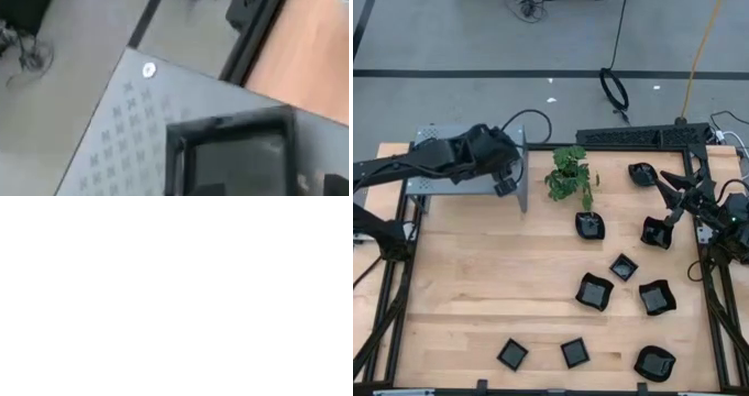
> How far does the camera sit from point (4, 145)? In feet, please. Number only.
6.8
> How far does the camera sit from the square black mini plate at (235, 188)? In feet, please. Number only.
0.5
> How far does the camera sit from the grey perforated shelf at (112, 177)? In feet, please. Number only.
0.7
> How far does the camera sit from point (47, 55)? In feet, please. Number only.
6.8
> How far does the camera sit from point (15, 41)? In feet, please. Number only.
7.5
> How far does the camera sit from point (17, 86)? In feet, please. Number only.
7.1
> Is it the case that point (0, 7) lies farther from the camera than point (249, 134)? Return a boolean.
true
